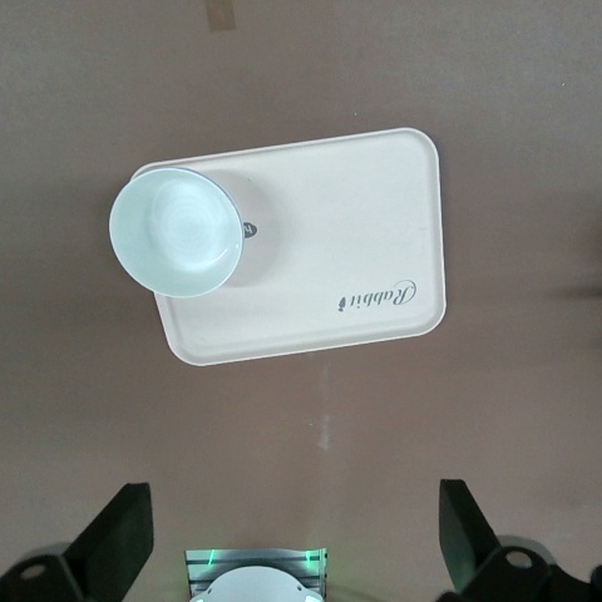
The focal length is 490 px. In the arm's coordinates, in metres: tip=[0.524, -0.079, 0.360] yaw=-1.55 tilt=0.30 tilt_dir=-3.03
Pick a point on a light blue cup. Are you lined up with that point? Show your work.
Light blue cup: pixel (176, 225)
Spot straight below the gripper: (307, 232)
Offset right in the image ~ -0.128 m
Offset up in the image ~ 0.017 m
Image right, in the arm's axes = (cos(yaw), sin(yaw)) = (cos(-1.55), sin(-1.55)) = (0.021, -1.000)
Image up, in the arm's axes = (-sin(yaw), cos(yaw)) = (1.000, 0.021)
Move = offset right * image right + offset up * image up = -0.128 * (0.021, -1.000) + 0.017 * (1.000, 0.021) = (0.014, 0.128) m
New position = tip + move = (0.524, -0.079) + (0.014, 0.128) = (0.538, 0.049) m
Distance to move = sqrt(0.014**2 + 0.128**2) = 0.129 m
Lined up (within 0.02 m)? 0.129 >= 0.02, so no
